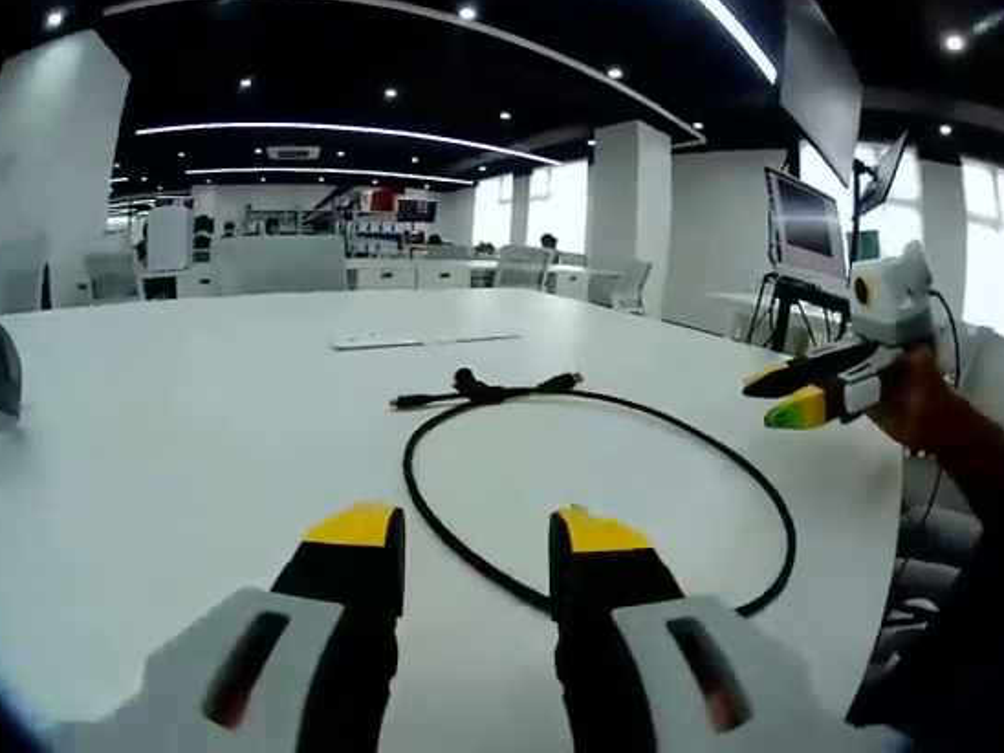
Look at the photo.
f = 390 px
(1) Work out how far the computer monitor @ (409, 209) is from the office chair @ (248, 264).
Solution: 461.4 cm
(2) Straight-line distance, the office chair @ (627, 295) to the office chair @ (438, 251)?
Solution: 216.3 cm
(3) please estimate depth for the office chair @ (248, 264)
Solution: 101.9 cm
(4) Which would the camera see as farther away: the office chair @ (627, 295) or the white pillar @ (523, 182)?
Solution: the white pillar
